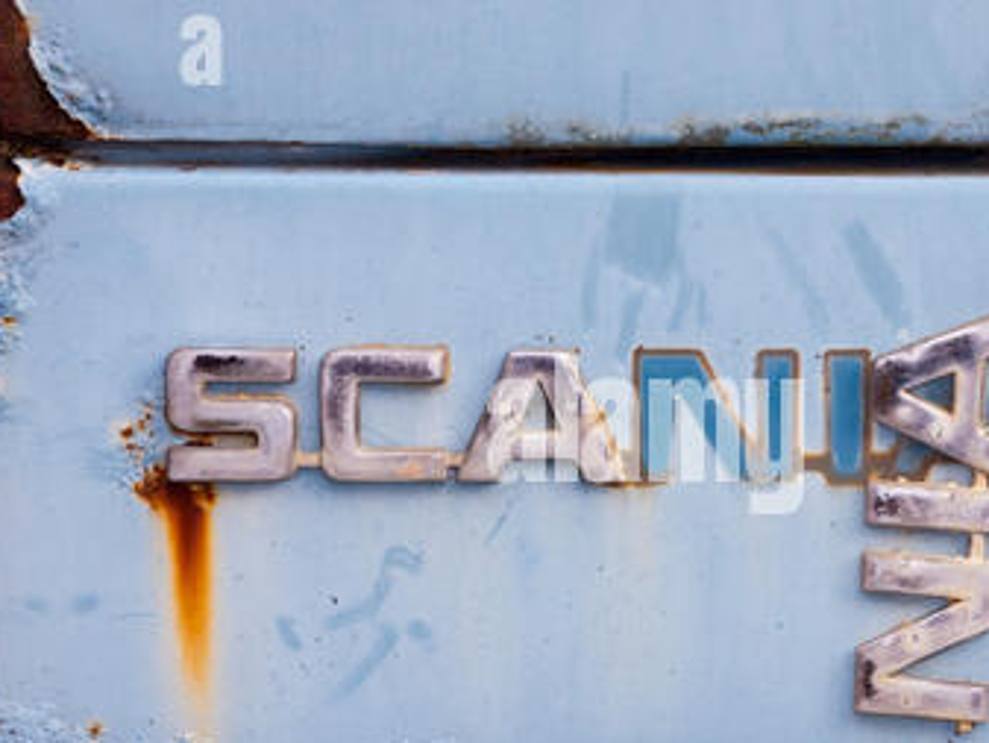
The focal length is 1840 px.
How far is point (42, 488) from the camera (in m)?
0.567
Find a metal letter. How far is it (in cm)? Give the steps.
Location: (925, 635)
Endpoints: (911, 715), (940, 556)
Apparent size = √((940 - 911)² + (715 - 556)²) = 162 px
Physical size ≈ 5.0 cm
Depth = focal length × physical size / apparent size = 1840 × 5.0 / 162 = 56.8 cm
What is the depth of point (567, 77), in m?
0.566
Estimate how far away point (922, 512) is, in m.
0.568
